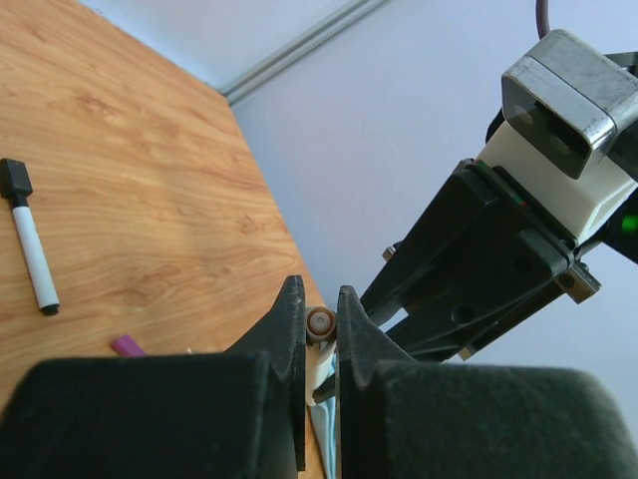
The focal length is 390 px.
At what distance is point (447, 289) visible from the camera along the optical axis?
0.19 m

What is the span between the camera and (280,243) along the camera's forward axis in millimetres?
641

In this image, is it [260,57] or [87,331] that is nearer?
[87,331]

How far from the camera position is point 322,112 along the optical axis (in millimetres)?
744

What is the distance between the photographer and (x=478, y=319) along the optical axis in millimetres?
170

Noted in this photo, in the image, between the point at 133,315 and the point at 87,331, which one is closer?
the point at 87,331

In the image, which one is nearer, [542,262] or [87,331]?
[542,262]

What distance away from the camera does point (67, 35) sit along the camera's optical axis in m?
0.38

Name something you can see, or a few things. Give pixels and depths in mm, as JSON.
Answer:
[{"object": "wooden table", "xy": [130, 180], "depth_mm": 363}]

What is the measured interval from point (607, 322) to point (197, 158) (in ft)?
2.26

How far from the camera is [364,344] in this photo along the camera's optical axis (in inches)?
3.40

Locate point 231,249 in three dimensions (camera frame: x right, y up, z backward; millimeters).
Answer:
(-115, -8, -480)

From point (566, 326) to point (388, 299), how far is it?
0.61 metres

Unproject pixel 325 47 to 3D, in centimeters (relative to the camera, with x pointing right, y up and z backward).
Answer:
(0.0, 37.1, -73.5)

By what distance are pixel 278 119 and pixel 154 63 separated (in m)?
0.28

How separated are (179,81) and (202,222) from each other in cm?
26.7

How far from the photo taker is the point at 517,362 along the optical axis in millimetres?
673

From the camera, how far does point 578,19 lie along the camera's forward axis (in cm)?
62.4
